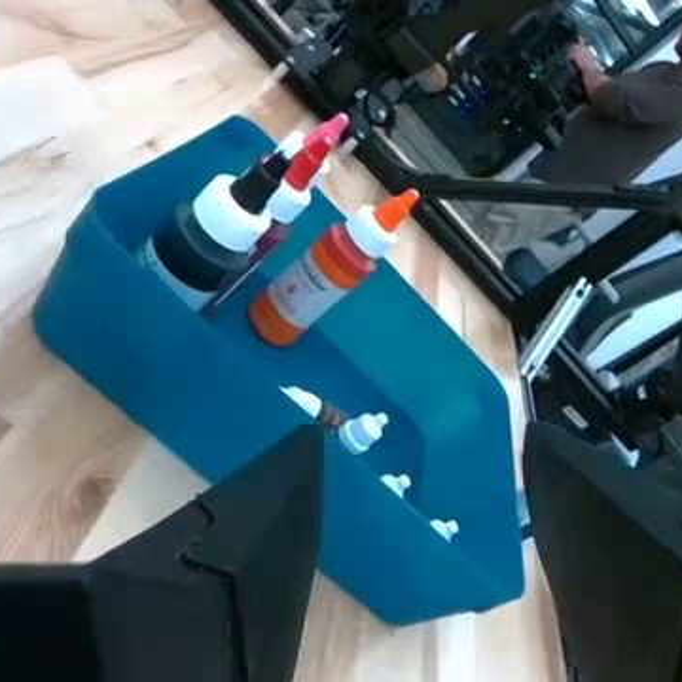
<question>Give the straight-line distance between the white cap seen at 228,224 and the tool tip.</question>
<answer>152mm.</answer>
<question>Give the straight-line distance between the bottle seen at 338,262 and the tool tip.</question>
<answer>235mm.</answer>
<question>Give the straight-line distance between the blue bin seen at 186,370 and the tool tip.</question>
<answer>156mm.</answer>
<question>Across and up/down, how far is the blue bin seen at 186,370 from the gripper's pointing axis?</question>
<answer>Left: 84mm and down: 35mm.</answer>
